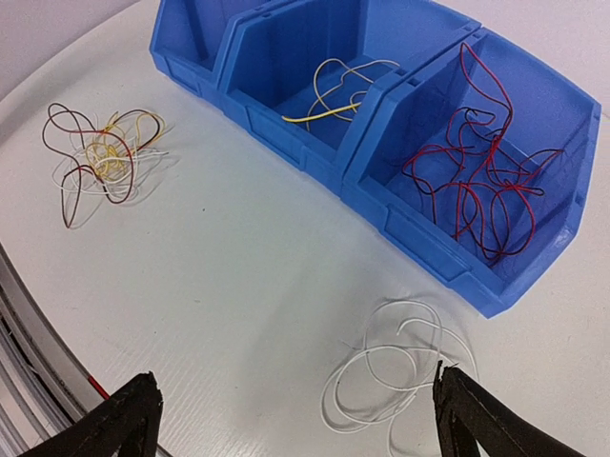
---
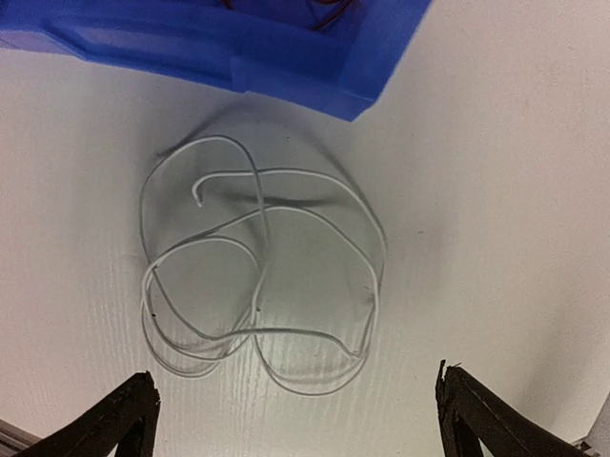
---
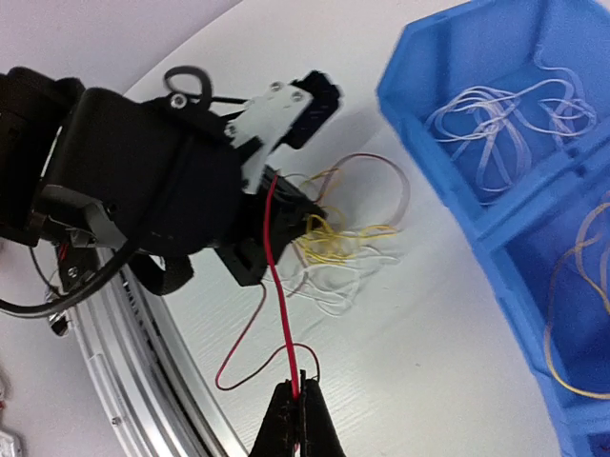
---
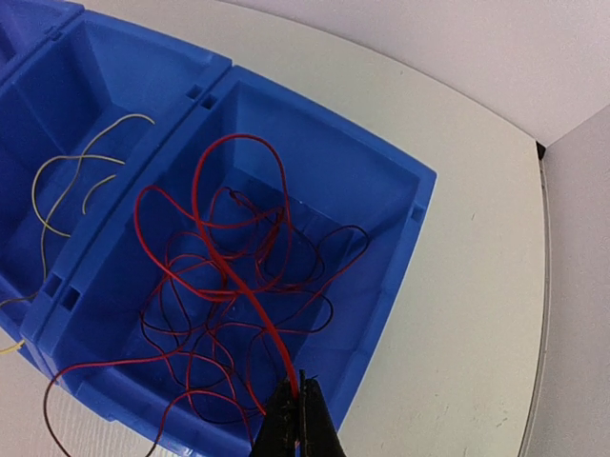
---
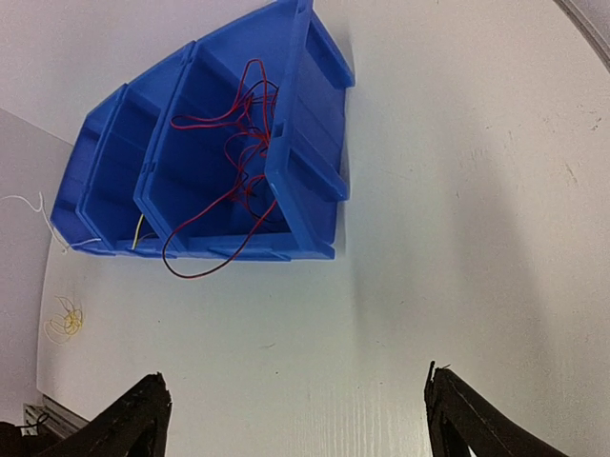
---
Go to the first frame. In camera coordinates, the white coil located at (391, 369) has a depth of 22.1 centimetres.
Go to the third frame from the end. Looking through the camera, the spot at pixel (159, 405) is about 28.6 centimetres away.
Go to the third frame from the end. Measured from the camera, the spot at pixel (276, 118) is 17.7 centimetres away.
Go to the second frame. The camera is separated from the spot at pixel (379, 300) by 14.6 centimetres.
